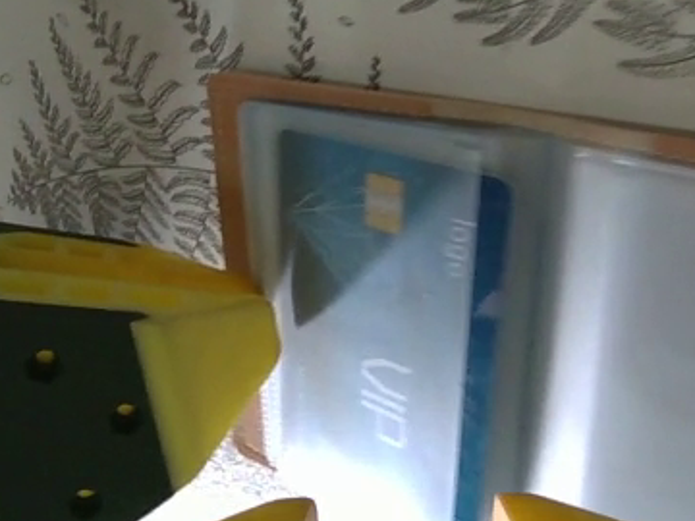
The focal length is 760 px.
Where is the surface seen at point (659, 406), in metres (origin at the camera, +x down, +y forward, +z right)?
(0.025, 0.125, 0.053)

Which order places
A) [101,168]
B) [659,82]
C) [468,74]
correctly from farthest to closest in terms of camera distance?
[101,168] > [468,74] > [659,82]

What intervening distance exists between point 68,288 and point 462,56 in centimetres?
8.7

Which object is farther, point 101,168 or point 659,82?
point 101,168

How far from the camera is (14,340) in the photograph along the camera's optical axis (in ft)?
0.43

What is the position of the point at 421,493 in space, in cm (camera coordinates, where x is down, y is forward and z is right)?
(5.0, 16.2, 1.6)

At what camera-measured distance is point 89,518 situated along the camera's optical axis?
143mm

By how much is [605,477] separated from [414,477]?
42 millimetres

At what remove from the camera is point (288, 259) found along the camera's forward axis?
0.17 meters

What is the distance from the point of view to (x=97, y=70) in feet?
0.68

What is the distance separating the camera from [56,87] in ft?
0.72

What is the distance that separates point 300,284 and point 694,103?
0.09m

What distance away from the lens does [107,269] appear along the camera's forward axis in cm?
16.8

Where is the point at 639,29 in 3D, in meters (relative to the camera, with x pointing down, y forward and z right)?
(-0.037, 0.118, 0.047)

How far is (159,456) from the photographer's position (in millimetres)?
145

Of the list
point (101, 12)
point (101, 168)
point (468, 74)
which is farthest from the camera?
point (101, 168)

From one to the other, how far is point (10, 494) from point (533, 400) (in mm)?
96

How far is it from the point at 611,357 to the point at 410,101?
6.1cm

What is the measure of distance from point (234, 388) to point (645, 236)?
8.6cm

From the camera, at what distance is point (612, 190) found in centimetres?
12.2

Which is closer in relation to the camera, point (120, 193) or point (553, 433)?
point (553, 433)

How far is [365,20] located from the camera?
14.9 centimetres
